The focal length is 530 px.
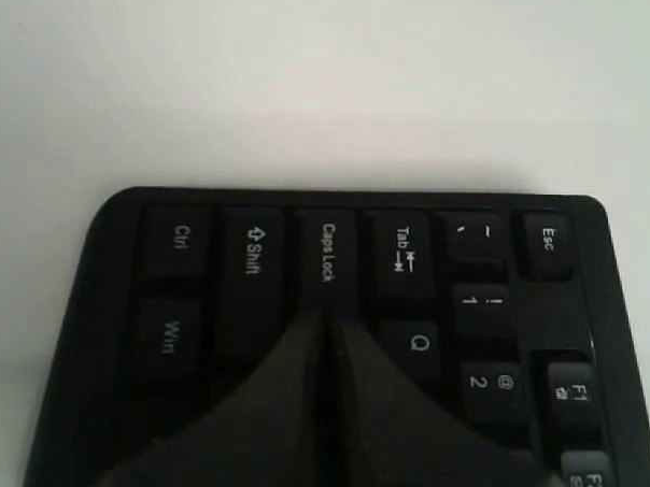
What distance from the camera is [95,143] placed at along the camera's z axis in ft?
0.52

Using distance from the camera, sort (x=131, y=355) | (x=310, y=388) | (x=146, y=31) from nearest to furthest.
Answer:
1. (x=310, y=388)
2. (x=131, y=355)
3. (x=146, y=31)

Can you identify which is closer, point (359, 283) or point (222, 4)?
point (359, 283)

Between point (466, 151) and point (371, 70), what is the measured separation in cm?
4.1

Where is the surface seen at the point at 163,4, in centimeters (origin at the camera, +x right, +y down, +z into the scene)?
(-5.4, -8.0, 17.6)

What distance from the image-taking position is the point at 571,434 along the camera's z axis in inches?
4.78

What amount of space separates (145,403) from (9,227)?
6.8 centimetres

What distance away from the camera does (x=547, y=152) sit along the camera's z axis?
16.9cm

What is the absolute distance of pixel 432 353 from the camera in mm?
125

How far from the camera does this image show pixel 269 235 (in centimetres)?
13.2

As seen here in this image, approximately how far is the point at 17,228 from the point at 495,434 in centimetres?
13.4

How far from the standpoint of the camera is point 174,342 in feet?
0.40

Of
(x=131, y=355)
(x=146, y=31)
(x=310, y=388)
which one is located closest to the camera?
(x=310, y=388)

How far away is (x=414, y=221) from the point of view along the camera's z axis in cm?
13.6

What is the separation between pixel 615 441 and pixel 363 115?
110 millimetres

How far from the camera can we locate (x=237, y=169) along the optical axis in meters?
0.16

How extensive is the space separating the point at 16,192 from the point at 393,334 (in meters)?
0.11

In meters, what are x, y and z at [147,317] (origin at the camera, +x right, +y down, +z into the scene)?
(-0.042, 0.017, 0.125)

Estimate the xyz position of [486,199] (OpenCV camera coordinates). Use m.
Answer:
(0.043, -0.012, 0.143)

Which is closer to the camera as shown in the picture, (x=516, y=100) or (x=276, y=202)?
(x=276, y=202)

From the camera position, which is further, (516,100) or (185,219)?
(516,100)

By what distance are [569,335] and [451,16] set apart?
116 mm

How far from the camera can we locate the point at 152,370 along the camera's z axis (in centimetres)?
12.1
